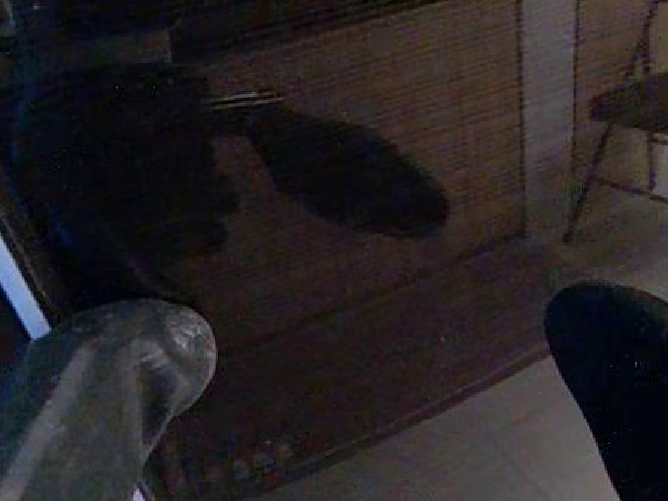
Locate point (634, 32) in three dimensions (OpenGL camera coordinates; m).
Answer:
(0.079, 0.057, -0.157)

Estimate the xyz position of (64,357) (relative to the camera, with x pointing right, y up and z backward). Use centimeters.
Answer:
(-3.1, -1.2, -7.1)

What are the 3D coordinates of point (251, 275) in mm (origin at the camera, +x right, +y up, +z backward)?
(-21, -6, -152)

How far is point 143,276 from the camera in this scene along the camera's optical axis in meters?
0.108

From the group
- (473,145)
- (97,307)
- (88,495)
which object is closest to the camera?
(88,495)

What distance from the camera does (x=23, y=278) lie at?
0.091 meters

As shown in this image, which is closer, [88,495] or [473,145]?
[88,495]

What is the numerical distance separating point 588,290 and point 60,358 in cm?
8.0

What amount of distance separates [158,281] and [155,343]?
1.01 inches

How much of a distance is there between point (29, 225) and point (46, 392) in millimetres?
35

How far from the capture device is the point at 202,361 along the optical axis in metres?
0.099

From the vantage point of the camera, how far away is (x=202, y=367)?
98 mm

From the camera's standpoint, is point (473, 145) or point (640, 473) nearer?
point (640, 473)

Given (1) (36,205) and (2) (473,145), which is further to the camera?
(2) (473,145)

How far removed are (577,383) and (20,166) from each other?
9.1 centimetres

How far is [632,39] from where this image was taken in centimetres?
15.9

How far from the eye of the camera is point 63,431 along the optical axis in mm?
64

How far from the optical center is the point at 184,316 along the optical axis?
0.103 m

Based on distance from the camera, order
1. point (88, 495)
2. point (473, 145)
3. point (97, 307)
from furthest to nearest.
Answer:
point (473, 145), point (97, 307), point (88, 495)

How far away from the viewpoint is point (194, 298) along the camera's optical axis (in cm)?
13.8

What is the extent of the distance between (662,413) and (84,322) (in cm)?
7.6

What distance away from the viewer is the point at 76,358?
71 mm

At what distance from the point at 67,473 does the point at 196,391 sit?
0.033 meters
